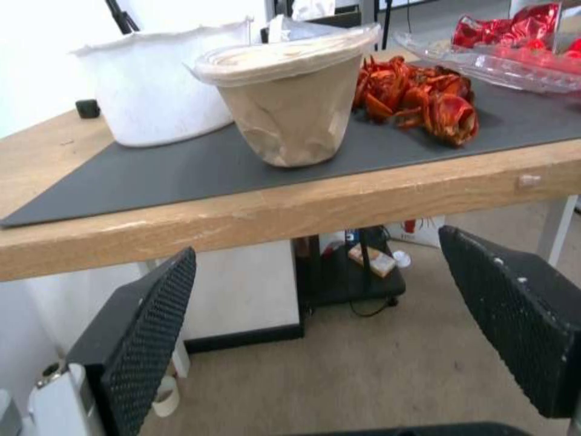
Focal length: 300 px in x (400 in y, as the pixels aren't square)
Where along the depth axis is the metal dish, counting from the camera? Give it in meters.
not found
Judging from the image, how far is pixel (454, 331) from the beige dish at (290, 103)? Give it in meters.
1.099
